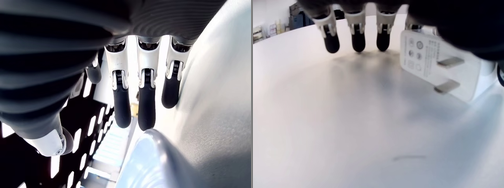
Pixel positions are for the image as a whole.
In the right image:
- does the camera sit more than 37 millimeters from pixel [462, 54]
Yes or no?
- yes
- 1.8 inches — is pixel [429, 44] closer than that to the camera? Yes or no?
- no
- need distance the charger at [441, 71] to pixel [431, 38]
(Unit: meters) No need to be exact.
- 0.02 meters
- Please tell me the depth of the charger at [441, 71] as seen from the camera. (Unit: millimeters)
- 95 millimeters
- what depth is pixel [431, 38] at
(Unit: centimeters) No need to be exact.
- 9 centimeters
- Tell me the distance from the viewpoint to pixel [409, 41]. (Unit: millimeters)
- 111 millimeters
